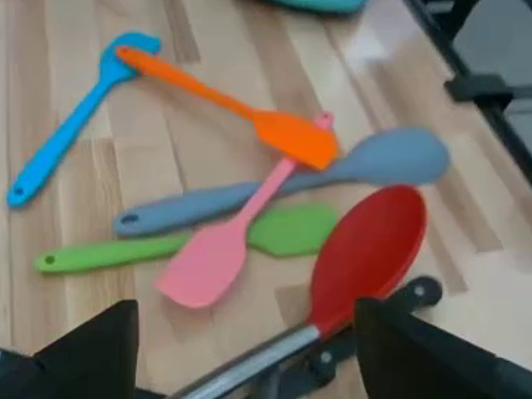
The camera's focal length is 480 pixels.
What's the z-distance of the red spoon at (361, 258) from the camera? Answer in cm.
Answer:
30.6 centimeters
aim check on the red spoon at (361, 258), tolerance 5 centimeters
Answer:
No
